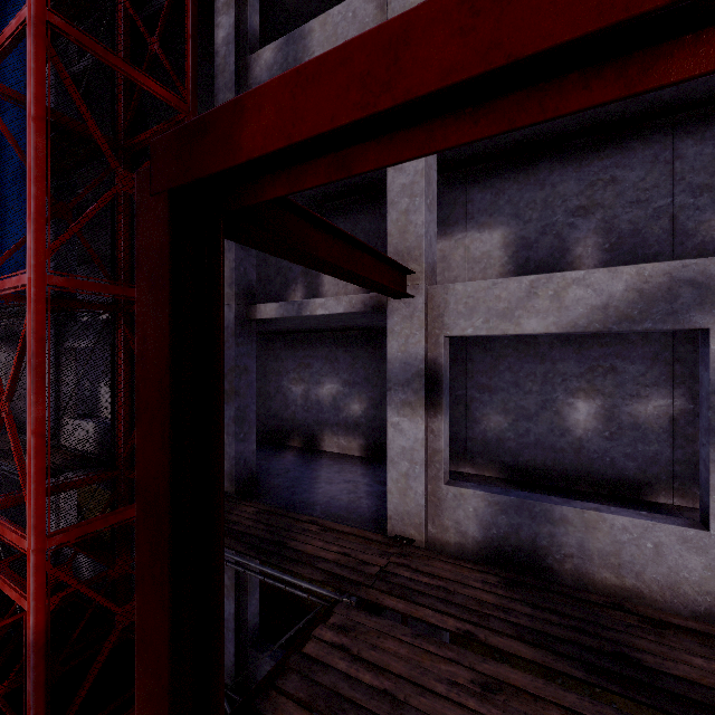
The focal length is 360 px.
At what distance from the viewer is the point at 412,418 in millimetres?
5379

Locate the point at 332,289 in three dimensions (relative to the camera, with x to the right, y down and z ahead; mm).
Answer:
(-777, -2089, 11047)

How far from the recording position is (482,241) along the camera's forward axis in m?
8.87

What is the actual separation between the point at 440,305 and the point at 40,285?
235 inches

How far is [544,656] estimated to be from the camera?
3.20 meters

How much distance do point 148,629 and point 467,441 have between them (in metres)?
8.06

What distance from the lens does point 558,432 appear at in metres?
8.06

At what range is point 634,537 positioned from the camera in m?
4.20

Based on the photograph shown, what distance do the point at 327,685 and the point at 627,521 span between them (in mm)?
3748

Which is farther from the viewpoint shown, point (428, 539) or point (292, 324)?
point (292, 324)

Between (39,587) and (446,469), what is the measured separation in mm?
6321

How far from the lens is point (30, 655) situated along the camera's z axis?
5.25 m

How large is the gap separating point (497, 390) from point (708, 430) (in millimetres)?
4817

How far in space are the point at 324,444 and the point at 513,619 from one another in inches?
315

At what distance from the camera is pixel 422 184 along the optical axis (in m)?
5.30

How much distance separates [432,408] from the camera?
212 inches

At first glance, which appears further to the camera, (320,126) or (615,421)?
(615,421)

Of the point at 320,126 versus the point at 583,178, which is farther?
the point at 583,178

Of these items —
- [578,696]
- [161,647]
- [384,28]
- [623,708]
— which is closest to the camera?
[384,28]

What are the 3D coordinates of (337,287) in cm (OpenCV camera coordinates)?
(-60, -214, 1095)

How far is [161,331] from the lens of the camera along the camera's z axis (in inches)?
78.8

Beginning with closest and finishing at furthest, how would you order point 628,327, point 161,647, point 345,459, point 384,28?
point 384,28 < point 161,647 < point 628,327 < point 345,459

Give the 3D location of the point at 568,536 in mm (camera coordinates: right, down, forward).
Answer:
(2665, 2269, 4523)
